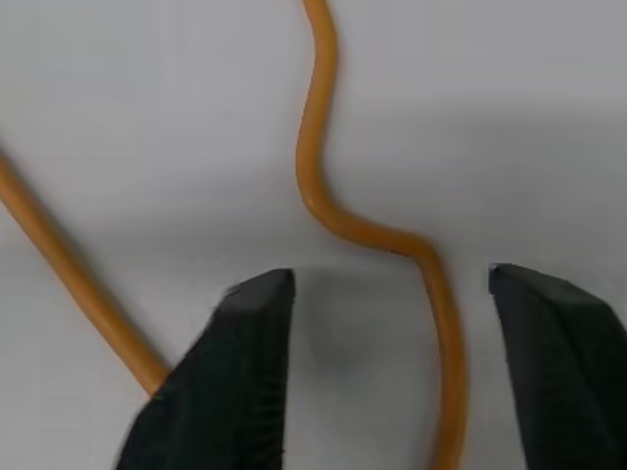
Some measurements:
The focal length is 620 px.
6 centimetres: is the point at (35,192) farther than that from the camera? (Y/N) Y
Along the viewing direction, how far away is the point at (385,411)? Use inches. 4.0
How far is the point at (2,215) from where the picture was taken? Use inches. 4.3
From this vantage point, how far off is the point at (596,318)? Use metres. 0.073
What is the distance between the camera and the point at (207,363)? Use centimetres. 7.1
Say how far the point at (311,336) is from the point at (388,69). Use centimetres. 5.2
